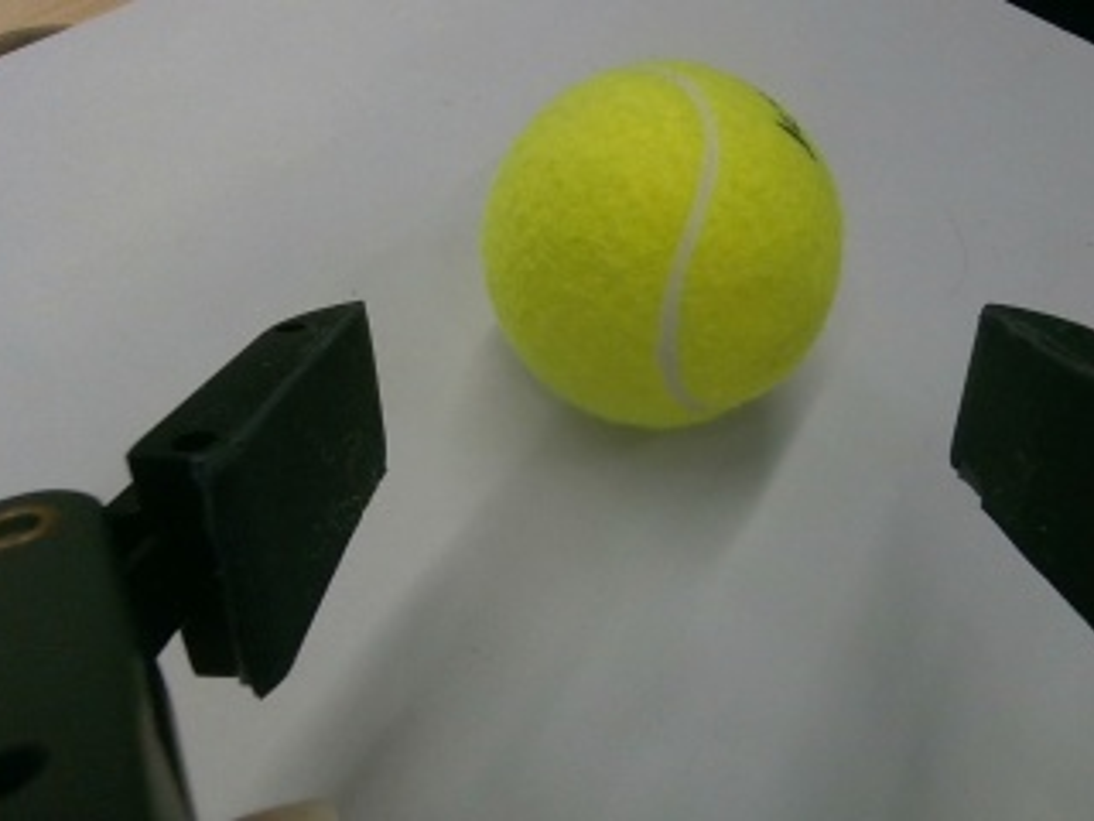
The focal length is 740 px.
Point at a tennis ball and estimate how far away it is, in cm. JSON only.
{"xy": [664, 227], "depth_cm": 11.2}
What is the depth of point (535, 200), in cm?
11.9
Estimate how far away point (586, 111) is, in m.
0.119
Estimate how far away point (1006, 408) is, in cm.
9.3
